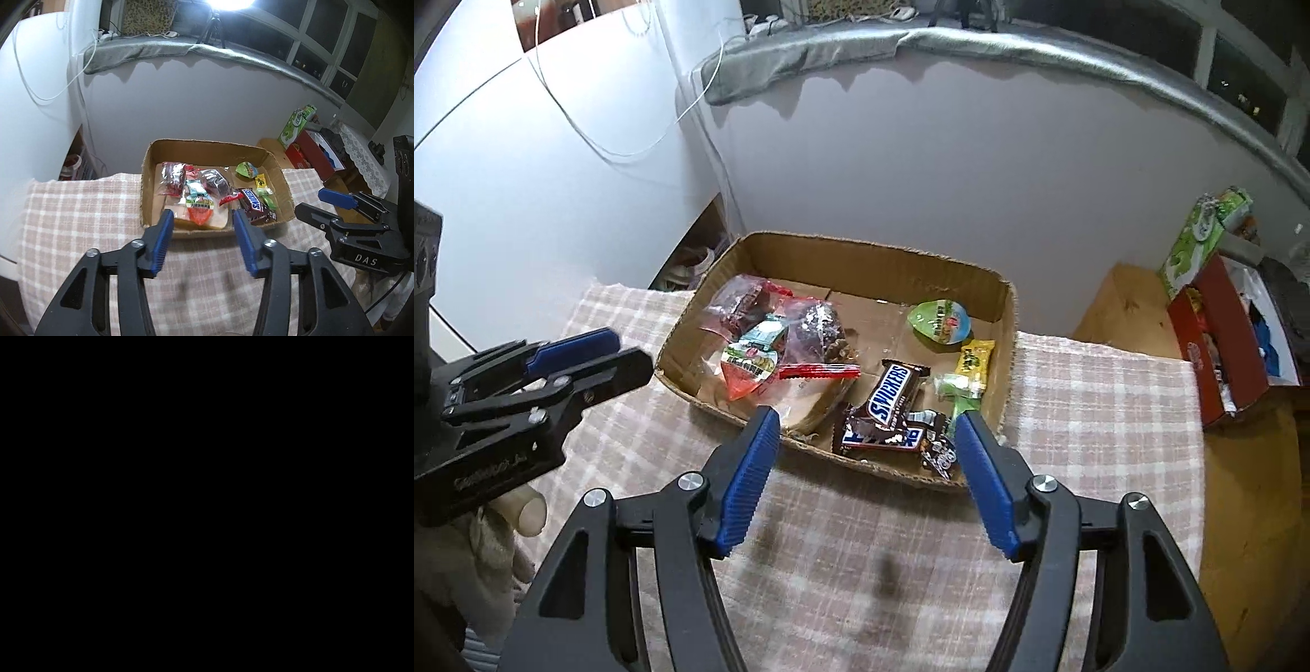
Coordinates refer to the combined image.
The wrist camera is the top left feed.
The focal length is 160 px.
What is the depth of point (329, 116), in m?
0.84
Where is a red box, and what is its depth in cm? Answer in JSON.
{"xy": [313, 155], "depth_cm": 69.7}
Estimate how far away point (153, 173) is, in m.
0.29
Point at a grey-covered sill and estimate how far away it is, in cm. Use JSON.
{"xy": [181, 49], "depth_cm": 43.1}
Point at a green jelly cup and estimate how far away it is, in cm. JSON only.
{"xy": [247, 169], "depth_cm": 32.7}
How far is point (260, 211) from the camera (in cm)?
24.9
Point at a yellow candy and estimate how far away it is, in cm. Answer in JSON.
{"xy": [260, 181], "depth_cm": 33.2}
